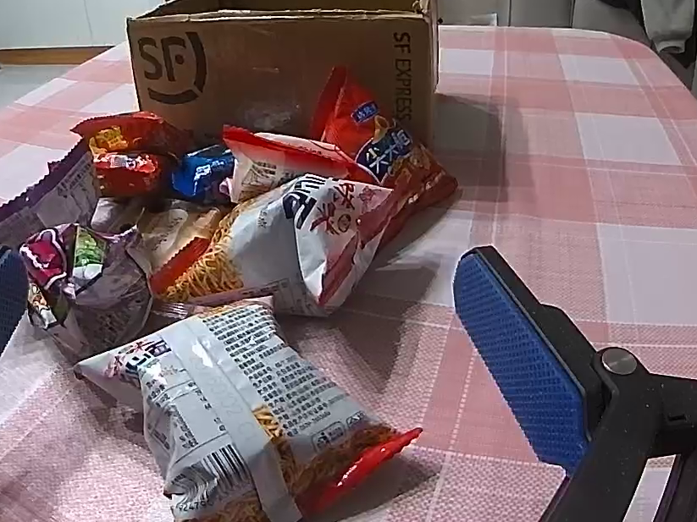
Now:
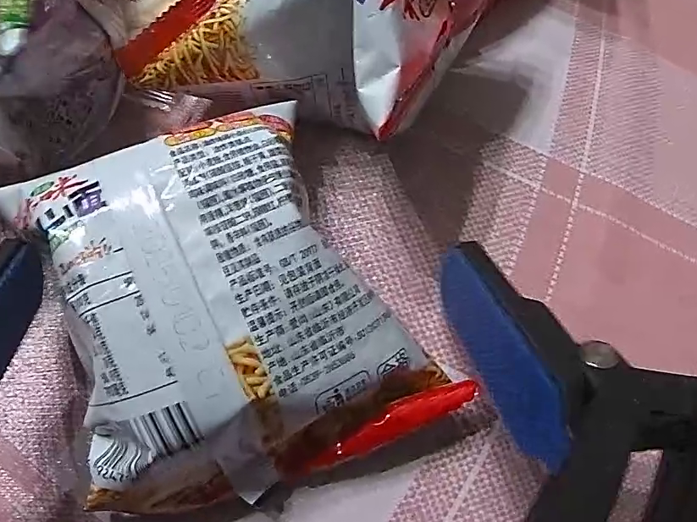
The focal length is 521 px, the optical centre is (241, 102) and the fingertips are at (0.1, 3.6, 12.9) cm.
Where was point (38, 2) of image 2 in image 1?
[105, 248]
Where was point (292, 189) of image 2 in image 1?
[276, 330]
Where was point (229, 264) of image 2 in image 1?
[246, 369]
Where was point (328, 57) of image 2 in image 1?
[286, 267]
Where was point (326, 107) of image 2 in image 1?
[291, 301]
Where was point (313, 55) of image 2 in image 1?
[277, 266]
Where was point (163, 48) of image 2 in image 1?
[179, 275]
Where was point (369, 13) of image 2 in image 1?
[305, 234]
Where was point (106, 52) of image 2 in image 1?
[143, 282]
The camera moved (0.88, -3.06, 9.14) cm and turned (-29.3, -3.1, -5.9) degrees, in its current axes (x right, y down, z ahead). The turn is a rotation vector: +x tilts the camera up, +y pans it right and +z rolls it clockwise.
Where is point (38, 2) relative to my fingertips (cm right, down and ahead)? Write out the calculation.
In image 1: (105, 248)
Lens distortion: significant, but it mostly cancels in the depth
Corrected for the turn = (105, 248) rotated by (29.3, 3.1, 5.9) degrees = (135, -37)
Shift in x = 135 - 38 = 97 px
Pixels from centre = 135 - 241 = -106 px
Depth = (focal length * move right - pixels from centre * move ahead) / shift = (521 * 0.88 - (-106) * 9.14) / 97 = (458.48 - (-968.84)) / 97 = 1427.32 / 97 = 14.7 cm
Right of the camera ≈ -6.1 cm
Down from the camera ≈ -3.0 cm
From the fingertips = (right, down, depth) - fingertips = (-6.1, -3.0, 14.7) - (0.1, 3.6, 12.9) = (-6.2, -6.6, 1.8) cm
Between the fingers? no
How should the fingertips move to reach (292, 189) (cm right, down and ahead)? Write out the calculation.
In image 1: (276, 330)
Lens distortion: too large to triangulate
Depth by eye ≈ 11.0 cm
Right of the camera = (x - centre x) * depth / focal length = (292 - 241) * 11.0 / 521 = 1.1 cm
Down from the camera = (y - centre y) * depth / focal length = (189 - 102) * 11.0 / 521 = 1.8 cm
From the fingertips = (right, down, depth) - fingertips = (1.1, 1.8, 11.0) - (0.1, 3.6, 12.9) = (1.0, -1.8, -1.9) cm
Between the fingers? no
